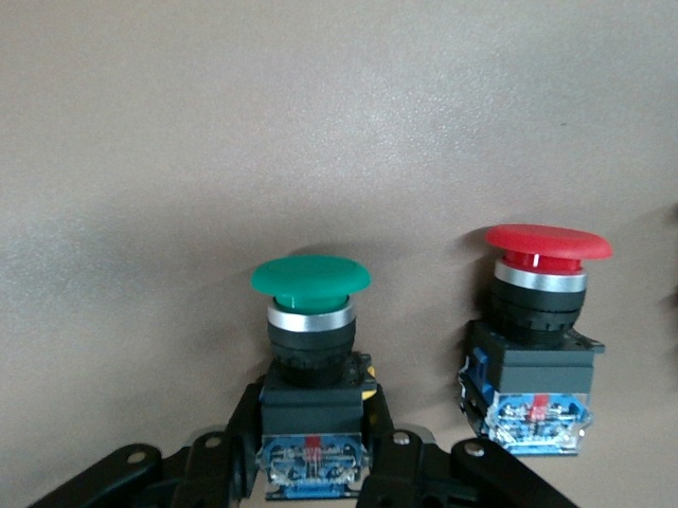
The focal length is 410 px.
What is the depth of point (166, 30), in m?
0.13
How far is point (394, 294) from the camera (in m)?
0.15
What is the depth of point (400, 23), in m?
0.14
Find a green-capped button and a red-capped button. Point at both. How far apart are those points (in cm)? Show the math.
Green-capped button: at (307, 285), depth ≈ 12.1 cm
Red-capped button: at (542, 249), depth ≈ 12.1 cm
Difference in the image plane ≈ 7.0 cm
Depth difference = 12.1 − 12.1 = 0.0 cm
Total distance = √(difference in the image plane² + depth difference²) = √(7.0² + 0.0²) = 7.0 cm
